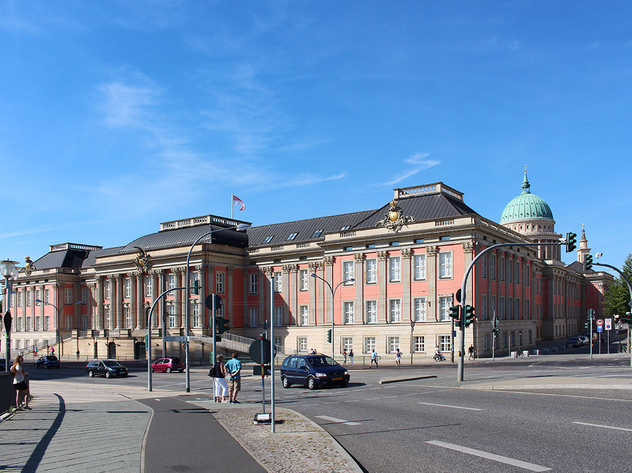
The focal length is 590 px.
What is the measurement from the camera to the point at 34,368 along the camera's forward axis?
2533 inches

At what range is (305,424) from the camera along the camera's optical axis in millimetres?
14698

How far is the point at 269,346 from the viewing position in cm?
1432

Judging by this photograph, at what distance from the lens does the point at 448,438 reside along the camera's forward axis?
12548mm

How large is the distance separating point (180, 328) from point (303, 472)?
61499mm

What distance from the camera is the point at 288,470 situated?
984 centimetres

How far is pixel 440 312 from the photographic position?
2178 inches

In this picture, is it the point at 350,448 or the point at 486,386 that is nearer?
the point at 350,448

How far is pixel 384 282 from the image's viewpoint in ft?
195

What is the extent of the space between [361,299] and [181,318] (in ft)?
74.7

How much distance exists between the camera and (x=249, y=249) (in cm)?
7347

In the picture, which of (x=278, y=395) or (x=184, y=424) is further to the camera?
(x=278, y=395)

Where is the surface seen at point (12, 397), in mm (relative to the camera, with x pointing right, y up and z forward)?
(-9703, -5169, 18931)

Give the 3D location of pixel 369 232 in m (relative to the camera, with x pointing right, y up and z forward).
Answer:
(5.50, 0.39, 60.60)

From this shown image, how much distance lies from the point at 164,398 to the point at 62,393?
6.92 m

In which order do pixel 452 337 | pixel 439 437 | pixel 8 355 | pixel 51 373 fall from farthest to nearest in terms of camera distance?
pixel 51 373 → pixel 452 337 → pixel 8 355 → pixel 439 437

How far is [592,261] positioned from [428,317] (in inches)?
967

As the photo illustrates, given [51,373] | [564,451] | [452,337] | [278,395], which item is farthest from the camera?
[51,373]

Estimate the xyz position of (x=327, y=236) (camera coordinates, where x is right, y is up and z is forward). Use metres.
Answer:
(1.23, 0.02, 64.18)

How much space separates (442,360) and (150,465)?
4282 cm

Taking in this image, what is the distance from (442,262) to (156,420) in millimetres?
42622

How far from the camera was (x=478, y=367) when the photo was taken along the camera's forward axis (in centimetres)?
4094

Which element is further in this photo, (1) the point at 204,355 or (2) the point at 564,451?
(1) the point at 204,355
